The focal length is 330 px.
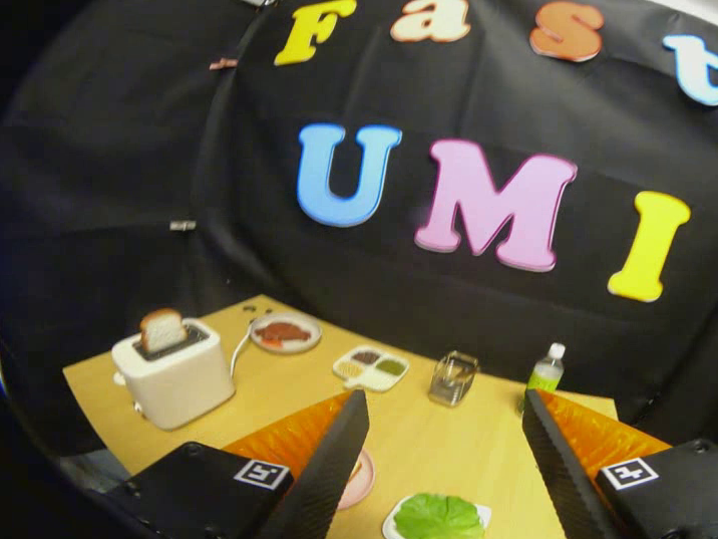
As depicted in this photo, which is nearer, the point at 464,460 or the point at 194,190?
the point at 464,460

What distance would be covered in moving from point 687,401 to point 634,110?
2.871 ft

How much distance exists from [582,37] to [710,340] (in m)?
0.954

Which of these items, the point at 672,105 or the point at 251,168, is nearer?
the point at 672,105

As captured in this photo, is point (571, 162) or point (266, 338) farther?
point (266, 338)

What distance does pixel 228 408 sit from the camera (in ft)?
1.970

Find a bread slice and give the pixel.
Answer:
[161, 328]

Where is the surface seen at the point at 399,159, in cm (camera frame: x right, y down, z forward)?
(9.2, -32.2, 79.5)

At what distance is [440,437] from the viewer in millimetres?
544

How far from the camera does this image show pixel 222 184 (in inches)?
46.55

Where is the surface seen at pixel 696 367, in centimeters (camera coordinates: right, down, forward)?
(81.0, 31.2, 45.9)

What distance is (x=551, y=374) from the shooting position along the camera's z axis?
20.52 inches

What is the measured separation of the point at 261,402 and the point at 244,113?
3.565 ft

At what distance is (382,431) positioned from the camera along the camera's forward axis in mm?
569

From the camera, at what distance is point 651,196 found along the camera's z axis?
1.607ft

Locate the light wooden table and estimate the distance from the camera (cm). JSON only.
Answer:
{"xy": [445, 448], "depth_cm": 51.2}

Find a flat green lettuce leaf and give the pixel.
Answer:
[439,522]

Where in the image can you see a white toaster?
[172,375]

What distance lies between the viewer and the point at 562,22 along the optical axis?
18.61 inches

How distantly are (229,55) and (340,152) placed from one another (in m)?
0.858

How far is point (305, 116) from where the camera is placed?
92.1 cm

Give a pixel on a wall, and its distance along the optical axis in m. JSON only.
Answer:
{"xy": [505, 307], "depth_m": 0.746}

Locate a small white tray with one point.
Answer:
(393, 535)
